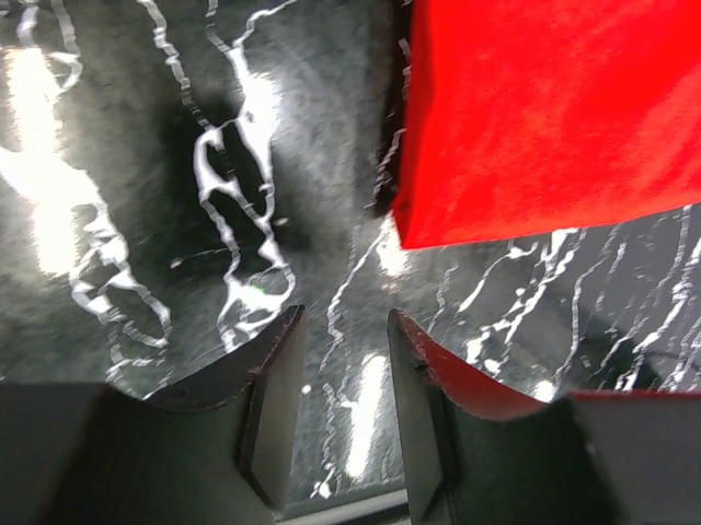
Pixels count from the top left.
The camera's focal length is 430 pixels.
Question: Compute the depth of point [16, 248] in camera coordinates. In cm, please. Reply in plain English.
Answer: Measured from the camera, point [16, 248] is 12.8 cm away.

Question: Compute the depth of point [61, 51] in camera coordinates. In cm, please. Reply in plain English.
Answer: Measured from the camera, point [61, 51] is 11.2 cm away.

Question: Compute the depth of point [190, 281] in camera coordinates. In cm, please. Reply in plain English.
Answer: Measured from the camera, point [190, 281] is 15.3 cm away.

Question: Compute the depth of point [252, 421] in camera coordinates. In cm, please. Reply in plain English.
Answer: Measured from the camera, point [252, 421] is 7.4 cm away.

